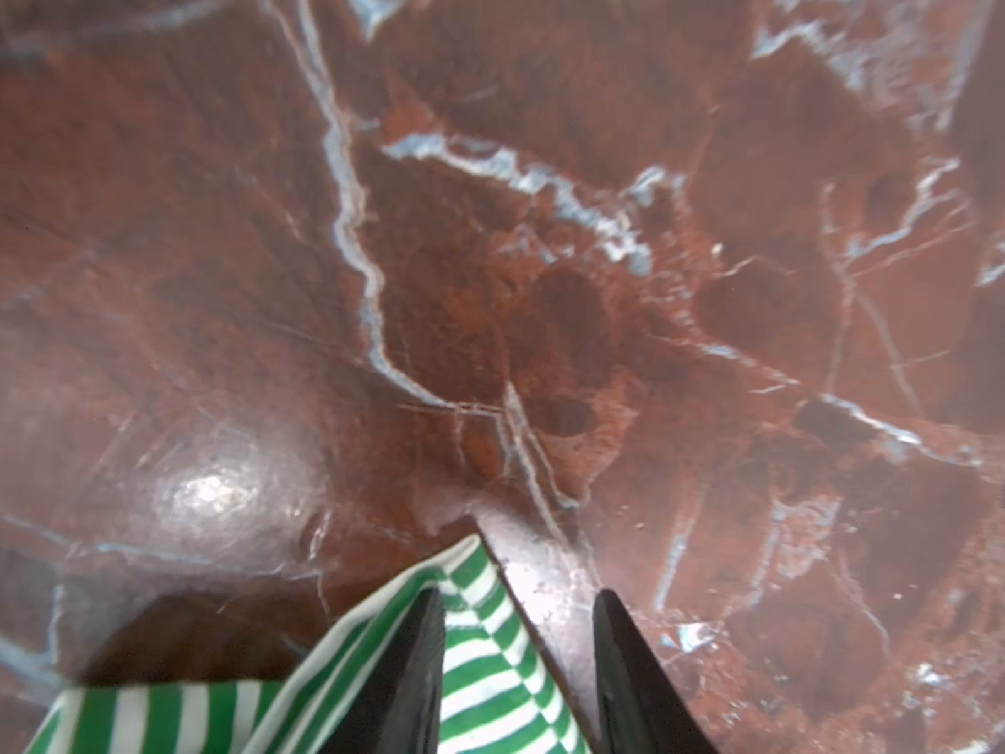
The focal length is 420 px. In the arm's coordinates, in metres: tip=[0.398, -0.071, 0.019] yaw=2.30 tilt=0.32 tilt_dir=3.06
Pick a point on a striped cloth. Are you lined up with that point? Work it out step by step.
Striped cloth: pixel (507, 710)
Going straight down, the gripper lands at: (510, 589)
Error right in the picture: about -0.002 m
Error up in the picture: about -0.033 m
Picture right, in the arm's axes = (cos(yaw), sin(yaw)) = (cos(2.30), sin(2.30)) = (-0.666, 0.746)
Picture up, in the arm's axes = (-sin(yaw), cos(yaw)) = (-0.746, -0.666)
Move = error right * picture right + error up * picture up = -0.002 * (-0.666, 0.746) + (-0.033) * (-0.746, -0.666) = (0.026, 0.020) m
Target = tip + move = (0.398, -0.071) + (0.026, 0.020) = (0.424, -0.051) m
Length of the move = sqrt(0.026^2 + 0.020^2) = 0.033 m
Lined up (within 0.02 m)? 0.033 >= 0.02, so no
